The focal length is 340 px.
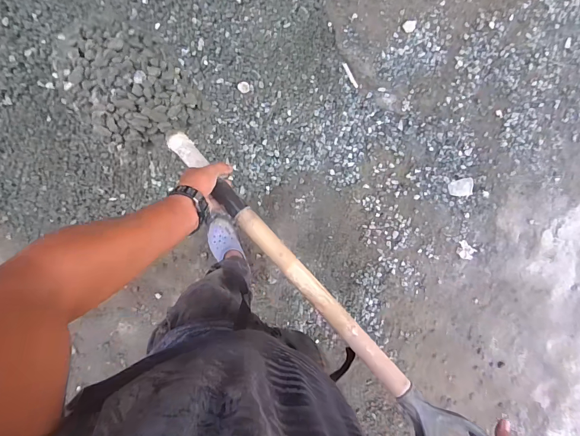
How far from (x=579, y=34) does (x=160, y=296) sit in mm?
2049

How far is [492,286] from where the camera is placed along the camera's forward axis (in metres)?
1.509

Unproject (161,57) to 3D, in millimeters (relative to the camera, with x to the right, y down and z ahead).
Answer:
(-245, -306, 645)

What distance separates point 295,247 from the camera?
1.445 m

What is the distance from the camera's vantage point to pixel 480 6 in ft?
4.541

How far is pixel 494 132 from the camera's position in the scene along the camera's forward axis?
146.6 cm

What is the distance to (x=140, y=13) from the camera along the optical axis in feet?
4.186

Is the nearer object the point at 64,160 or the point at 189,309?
the point at 189,309

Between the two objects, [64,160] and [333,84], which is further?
[333,84]

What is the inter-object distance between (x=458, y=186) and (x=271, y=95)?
90.4 cm

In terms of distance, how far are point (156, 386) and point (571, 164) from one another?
73.08 inches

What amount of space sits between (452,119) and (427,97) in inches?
5.78

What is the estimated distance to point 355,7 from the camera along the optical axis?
1349mm

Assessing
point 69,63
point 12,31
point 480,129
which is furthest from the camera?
point 480,129

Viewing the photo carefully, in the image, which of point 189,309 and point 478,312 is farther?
point 478,312

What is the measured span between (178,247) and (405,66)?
3.959ft

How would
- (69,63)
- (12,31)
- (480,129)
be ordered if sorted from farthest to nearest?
(480,129), (12,31), (69,63)

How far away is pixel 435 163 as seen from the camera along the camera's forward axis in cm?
152.5

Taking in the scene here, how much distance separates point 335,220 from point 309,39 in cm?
74.9

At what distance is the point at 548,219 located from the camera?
150.8 cm

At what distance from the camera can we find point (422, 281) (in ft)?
4.909

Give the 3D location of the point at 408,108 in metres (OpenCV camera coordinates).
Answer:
(0.515, -0.476, 1.471)

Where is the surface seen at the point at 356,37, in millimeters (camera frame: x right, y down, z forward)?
(270, -731, 1367)
